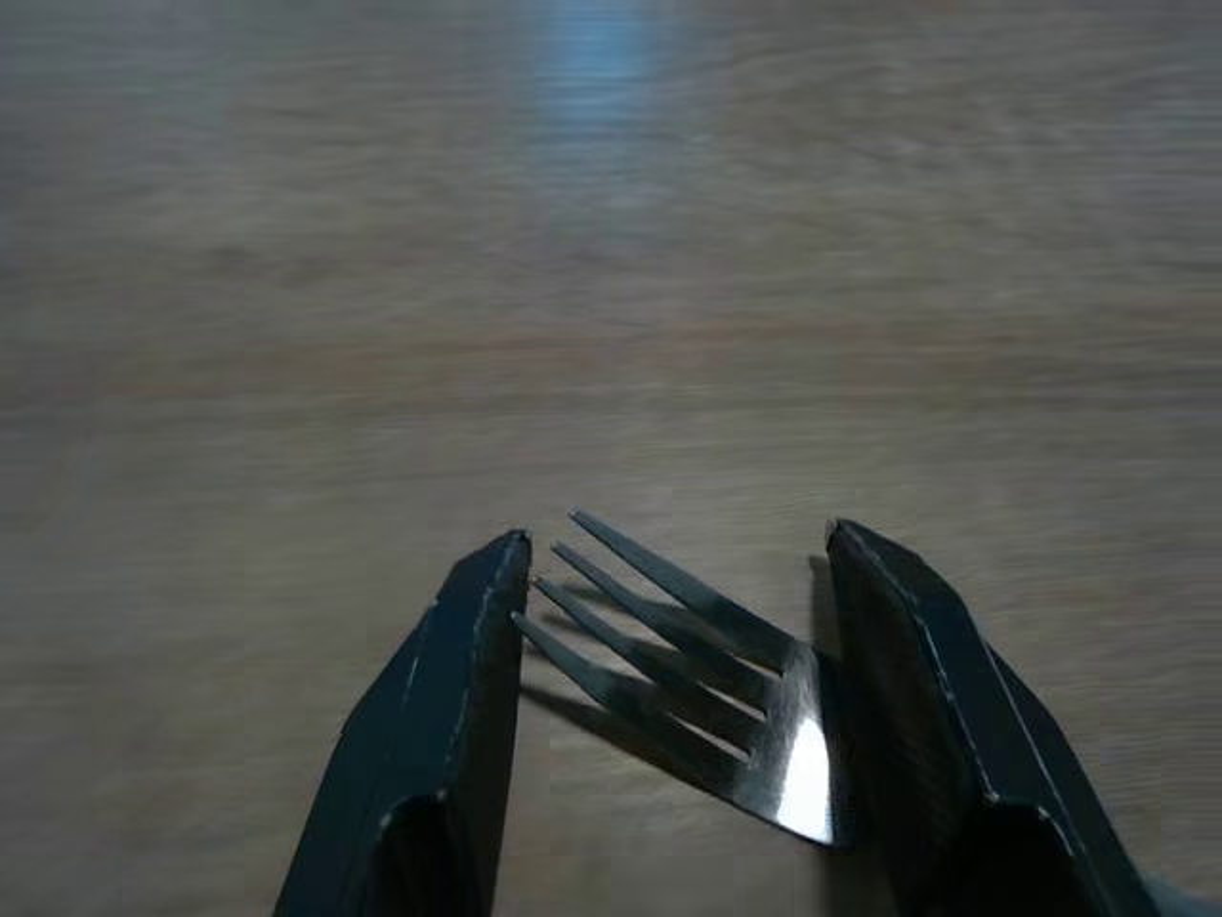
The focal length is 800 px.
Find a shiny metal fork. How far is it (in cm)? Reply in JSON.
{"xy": [745, 682], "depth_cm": 10.4}
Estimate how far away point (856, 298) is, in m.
0.142
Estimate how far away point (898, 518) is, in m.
0.116
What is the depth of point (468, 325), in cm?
13.7
